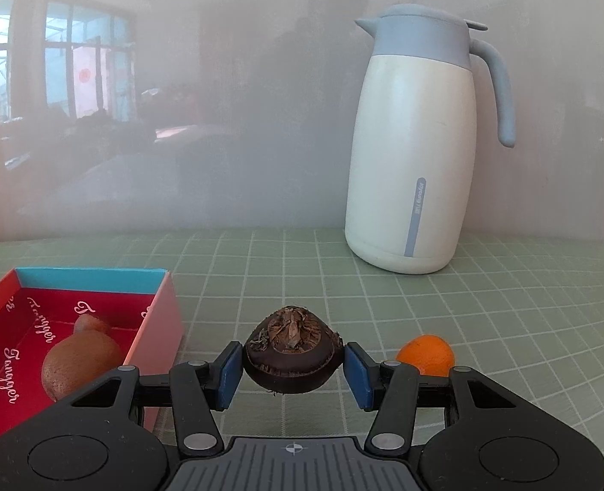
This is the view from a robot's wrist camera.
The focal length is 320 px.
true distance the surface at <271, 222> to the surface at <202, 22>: 272 mm
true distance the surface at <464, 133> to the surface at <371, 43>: 164 mm
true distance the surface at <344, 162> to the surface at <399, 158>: 127 mm
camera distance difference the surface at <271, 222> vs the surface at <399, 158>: 151 mm
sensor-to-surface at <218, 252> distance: 336 mm
